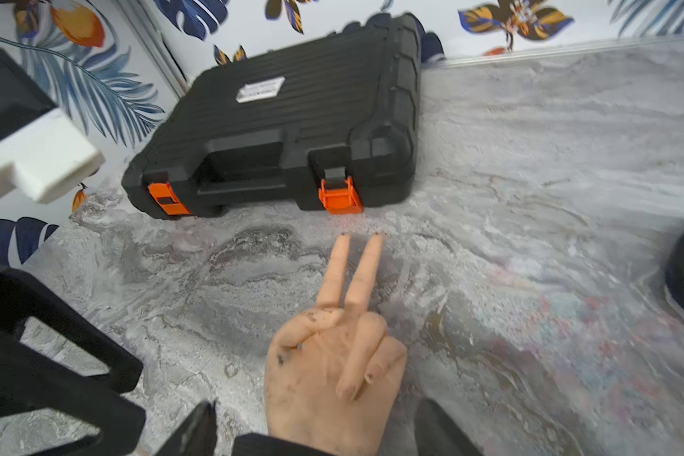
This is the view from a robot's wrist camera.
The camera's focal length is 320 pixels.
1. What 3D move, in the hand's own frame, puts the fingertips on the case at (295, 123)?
2.7 cm left, 3.8 cm up, 29.9 cm forward
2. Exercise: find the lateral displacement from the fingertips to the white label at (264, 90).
7.5 cm left
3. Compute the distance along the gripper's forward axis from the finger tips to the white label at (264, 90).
Approx. 39.5 cm
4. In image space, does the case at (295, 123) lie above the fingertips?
Yes
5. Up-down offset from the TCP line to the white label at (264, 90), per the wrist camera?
6.4 cm up
